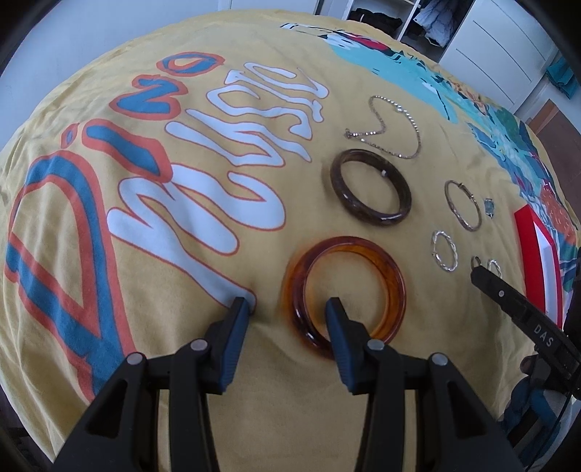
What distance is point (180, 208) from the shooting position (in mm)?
116

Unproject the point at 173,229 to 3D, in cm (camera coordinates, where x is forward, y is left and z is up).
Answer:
(10.9, 6.2, 0.8)

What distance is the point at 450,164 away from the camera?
0.23 m

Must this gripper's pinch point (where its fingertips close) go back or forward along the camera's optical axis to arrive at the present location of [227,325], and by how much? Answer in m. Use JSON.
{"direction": "back", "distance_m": 0.043}

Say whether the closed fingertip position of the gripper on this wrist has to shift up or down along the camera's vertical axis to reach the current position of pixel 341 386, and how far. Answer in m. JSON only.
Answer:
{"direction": "down", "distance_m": 0.043}

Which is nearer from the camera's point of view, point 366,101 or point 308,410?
point 308,410

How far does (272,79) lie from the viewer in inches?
8.06

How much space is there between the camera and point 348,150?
0.571 feet

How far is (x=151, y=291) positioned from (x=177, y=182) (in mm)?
68

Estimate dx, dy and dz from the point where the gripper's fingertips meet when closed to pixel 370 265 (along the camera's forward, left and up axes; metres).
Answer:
(0.006, -0.053, 0.021)

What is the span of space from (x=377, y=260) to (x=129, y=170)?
0.580 ft

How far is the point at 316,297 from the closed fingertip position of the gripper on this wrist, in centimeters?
1.9

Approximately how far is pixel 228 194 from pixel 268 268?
51mm

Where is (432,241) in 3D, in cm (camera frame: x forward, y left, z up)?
(16.2, -12.3, 0.3)

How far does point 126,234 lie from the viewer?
0.10 metres

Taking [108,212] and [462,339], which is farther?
[462,339]

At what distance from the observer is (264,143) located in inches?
6.03

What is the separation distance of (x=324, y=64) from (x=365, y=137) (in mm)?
182

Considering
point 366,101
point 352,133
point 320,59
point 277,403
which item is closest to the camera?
point 277,403

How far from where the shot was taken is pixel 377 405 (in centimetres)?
4.8

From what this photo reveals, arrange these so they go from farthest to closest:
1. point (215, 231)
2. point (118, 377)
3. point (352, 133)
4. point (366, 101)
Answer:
point (366, 101) > point (352, 133) > point (215, 231) > point (118, 377)

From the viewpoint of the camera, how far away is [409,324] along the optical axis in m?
0.13

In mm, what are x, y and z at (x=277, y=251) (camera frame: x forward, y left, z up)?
(123, 6, -4)

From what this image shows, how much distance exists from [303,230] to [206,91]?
0.571ft

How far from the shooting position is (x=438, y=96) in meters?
0.35

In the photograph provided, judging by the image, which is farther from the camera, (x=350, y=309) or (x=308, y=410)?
(x=350, y=309)

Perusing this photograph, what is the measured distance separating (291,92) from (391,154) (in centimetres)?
12.5
